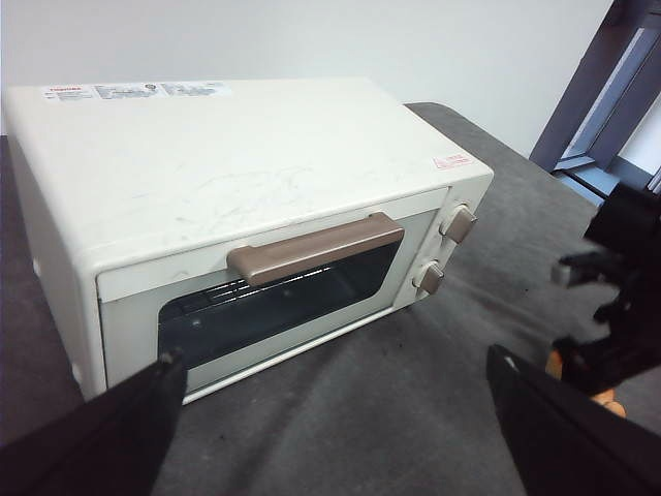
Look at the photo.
Query: What distance is the handle at (264, 264) from the robot's fingertips? Give it in inches.
Result: 6.7 inches
